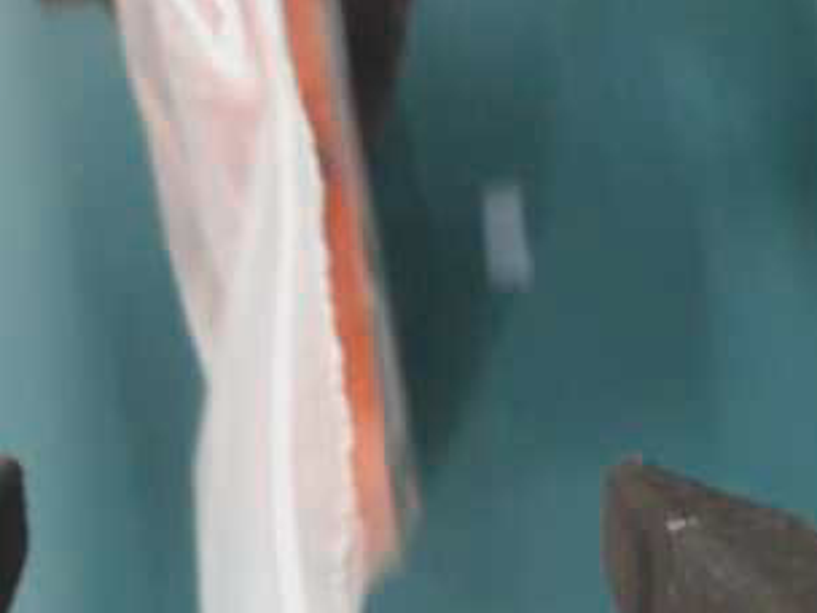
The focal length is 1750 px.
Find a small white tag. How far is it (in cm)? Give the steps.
Location: (506, 208)
Edge pixels: (498, 185), (513, 289)
Span in the image = √((513 - 498)² + (289 - 185)²) = 105 px
Real span ≈ 2.2 cm
Distance from the camera = focal length × real span / span in the image = 1750 × 2.2 / 105 = 36.7 cm
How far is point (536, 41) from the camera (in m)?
0.37
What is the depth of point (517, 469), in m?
0.37
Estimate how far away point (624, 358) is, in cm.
36.9
